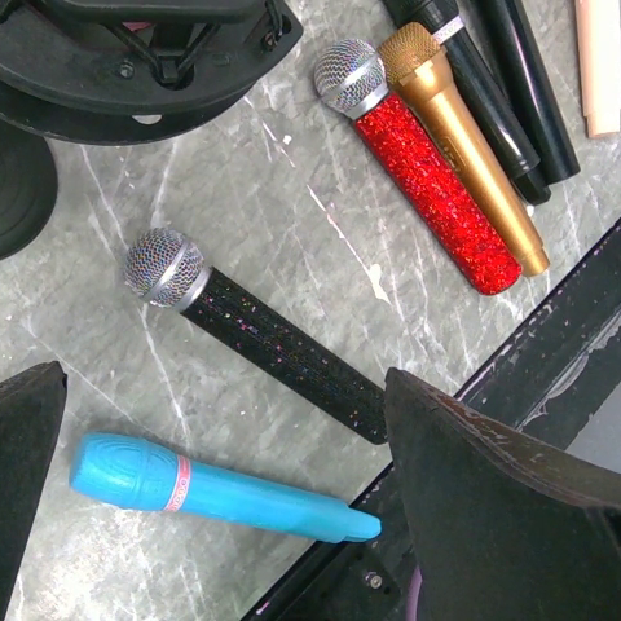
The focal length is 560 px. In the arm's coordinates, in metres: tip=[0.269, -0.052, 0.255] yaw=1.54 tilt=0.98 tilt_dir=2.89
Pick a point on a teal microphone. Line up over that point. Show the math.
Teal microphone: pixel (202, 485)
Going straight down, the gripper lands at: (124, 357)
Offset right in the image ≈ 0.050 m
Offset up in the image ≈ -0.083 m
Image right, in the arm's axes = (cos(yaw), sin(yaw)) = (cos(1.54), sin(1.54)) = (0.031, 1.000)
Image up, in the arm's axes = (-sin(yaw), cos(yaw)) = (-1.000, 0.031)
Move = offset right × image right + offset up × image up = 0.050 × (0.031, 1.000) + (-0.083) × (-1.000, 0.031) = (0.085, 0.047) m
Goal = tip + move = (0.269, -0.052) + (0.085, 0.047) = (0.354, -0.005) m
Length of the move = √(0.085² + 0.047²) = 0.097 m
Lined up before the move (within 0.02 m)? 0.097 ≥ 0.02, so no
